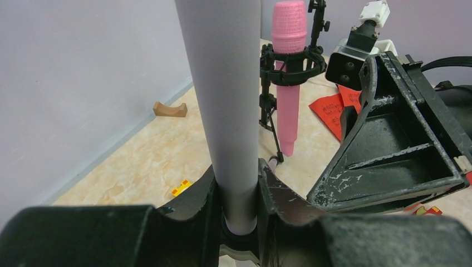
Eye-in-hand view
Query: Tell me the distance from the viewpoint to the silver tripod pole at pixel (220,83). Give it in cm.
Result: 6.2
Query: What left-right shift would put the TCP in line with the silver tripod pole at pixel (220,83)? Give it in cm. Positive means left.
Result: 0.5
